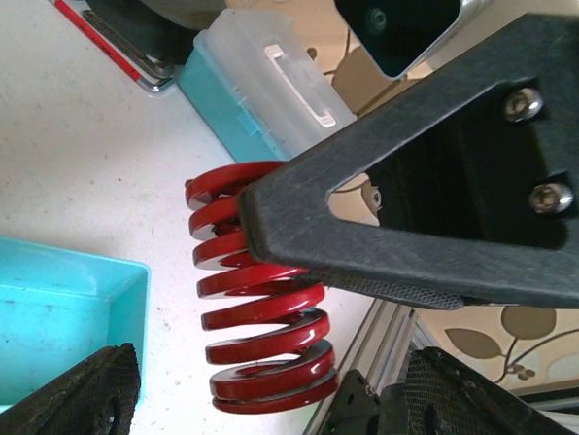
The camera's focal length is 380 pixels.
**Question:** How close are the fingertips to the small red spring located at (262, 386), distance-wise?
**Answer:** 1.8 centimetres

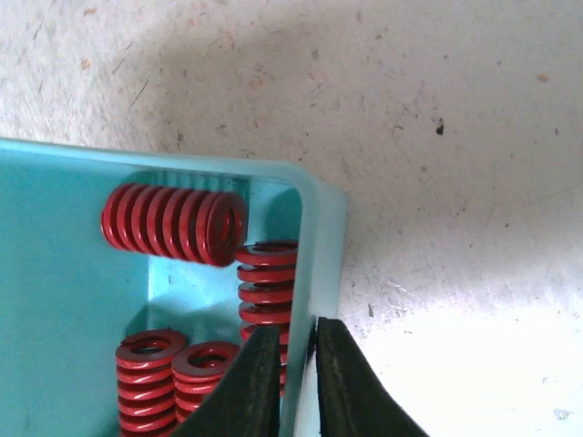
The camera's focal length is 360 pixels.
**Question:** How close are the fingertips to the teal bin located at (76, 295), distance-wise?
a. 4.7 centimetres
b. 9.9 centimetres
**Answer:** b. 9.9 centimetres

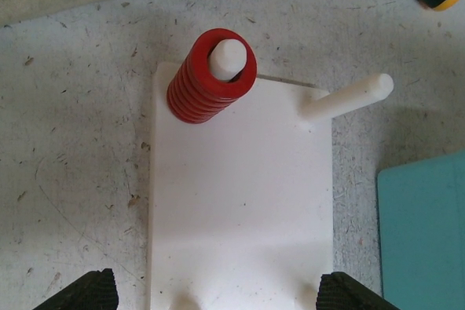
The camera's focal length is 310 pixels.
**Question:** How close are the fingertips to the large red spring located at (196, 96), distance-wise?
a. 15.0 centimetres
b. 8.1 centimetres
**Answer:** b. 8.1 centimetres

